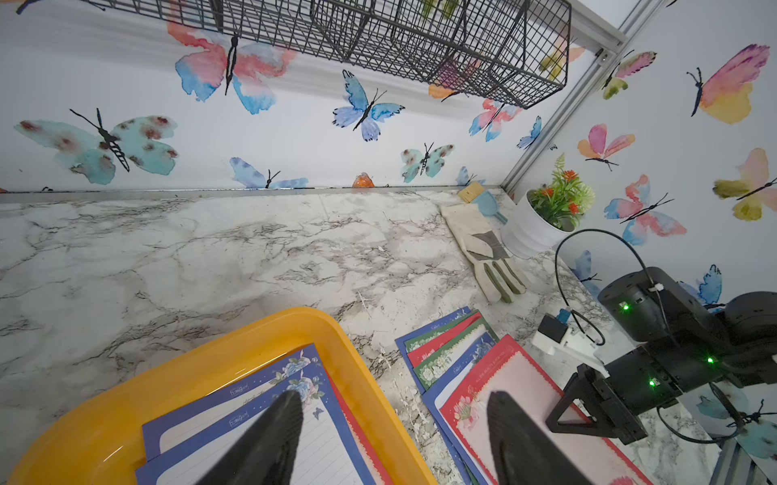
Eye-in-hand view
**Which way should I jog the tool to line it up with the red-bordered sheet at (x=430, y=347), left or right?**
Confirmed: right.

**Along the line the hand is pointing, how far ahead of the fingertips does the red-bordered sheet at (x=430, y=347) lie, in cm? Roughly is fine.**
Around 25 centimeters to go.

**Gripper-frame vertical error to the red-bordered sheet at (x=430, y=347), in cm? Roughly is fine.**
Move the gripper 23 centimeters down.

